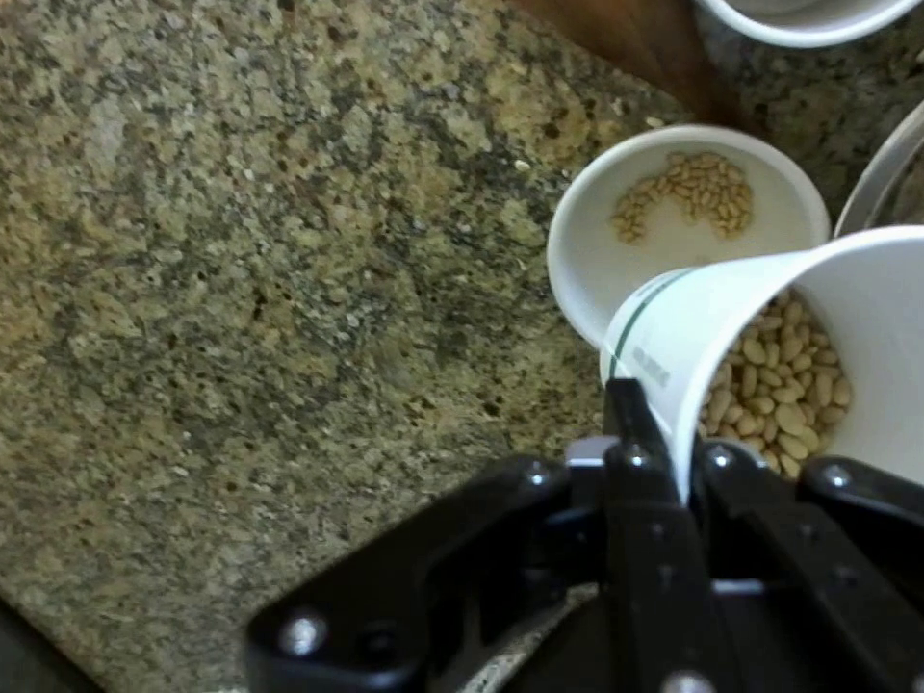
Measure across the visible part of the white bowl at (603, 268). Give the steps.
Physical size: about 12.1 cm
Edges: (549, 273), (791, 160)
Apparent size = sqrt((791 - 549)^2 + (273 - 160)^2) = 267 px
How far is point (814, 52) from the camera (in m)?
0.333
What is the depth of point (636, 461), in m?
0.126
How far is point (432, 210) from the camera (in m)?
0.421
